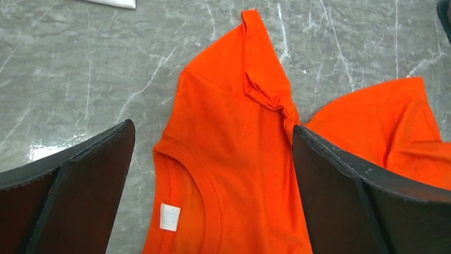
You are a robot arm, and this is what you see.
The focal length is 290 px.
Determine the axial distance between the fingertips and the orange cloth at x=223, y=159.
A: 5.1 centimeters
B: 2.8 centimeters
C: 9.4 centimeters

C: 9.4 centimeters

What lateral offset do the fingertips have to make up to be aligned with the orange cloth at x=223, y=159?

right 0.5 centimeters

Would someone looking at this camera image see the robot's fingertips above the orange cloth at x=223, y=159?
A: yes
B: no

A: yes

